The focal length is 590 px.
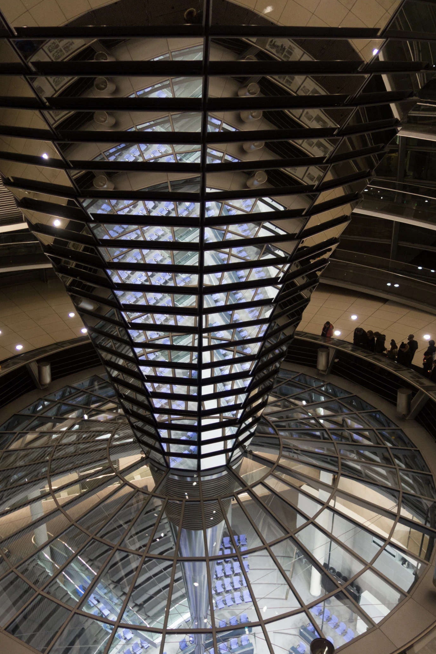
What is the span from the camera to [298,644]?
1224 cm

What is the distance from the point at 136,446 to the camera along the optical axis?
16.9 metres

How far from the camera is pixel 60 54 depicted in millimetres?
8252

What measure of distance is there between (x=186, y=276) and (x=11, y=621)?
28.0 feet

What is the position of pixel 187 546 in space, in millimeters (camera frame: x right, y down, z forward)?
(-740, 5398, 14270)

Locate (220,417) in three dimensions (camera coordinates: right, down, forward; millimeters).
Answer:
(52, 2295, 14721)

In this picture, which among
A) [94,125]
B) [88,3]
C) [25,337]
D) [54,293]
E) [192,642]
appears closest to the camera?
[88,3]

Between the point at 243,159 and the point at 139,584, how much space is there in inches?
378

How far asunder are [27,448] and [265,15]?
14.3 m

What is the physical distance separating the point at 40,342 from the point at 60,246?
37.3ft

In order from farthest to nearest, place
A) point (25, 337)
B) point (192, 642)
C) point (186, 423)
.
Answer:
point (25, 337) → point (186, 423) → point (192, 642)

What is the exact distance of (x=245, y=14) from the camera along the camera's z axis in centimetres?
783

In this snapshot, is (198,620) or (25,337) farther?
(25,337)

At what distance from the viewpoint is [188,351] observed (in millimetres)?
13092

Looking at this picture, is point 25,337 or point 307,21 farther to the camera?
point 25,337

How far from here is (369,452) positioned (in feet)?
57.3

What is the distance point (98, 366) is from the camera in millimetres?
22565

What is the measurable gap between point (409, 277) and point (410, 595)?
16248 millimetres

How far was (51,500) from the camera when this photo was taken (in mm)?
15587

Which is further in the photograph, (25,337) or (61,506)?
(25,337)

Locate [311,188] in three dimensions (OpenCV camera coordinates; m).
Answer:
(1.72, -2.56, 10.87)

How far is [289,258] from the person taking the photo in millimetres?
12249

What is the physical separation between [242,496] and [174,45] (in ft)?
35.9
